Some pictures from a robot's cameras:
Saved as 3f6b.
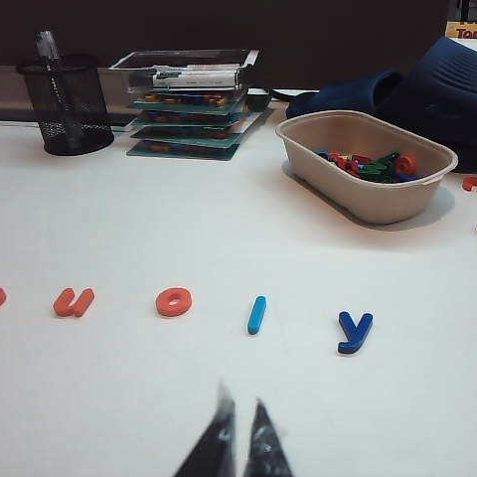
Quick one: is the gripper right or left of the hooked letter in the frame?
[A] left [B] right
B
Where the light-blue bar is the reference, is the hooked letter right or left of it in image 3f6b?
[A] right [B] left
B
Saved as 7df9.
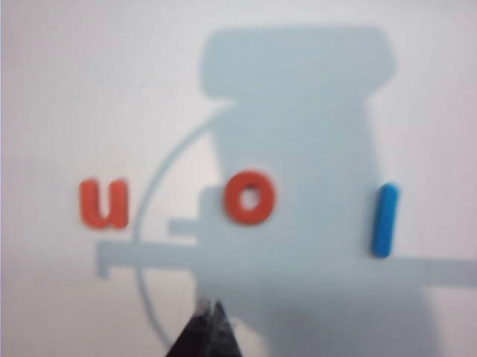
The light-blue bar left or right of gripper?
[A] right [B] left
A
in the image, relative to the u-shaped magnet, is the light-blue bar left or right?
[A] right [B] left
A
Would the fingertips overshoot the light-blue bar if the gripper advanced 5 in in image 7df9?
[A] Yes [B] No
A
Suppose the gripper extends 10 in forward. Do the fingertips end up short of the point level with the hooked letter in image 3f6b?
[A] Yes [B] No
B
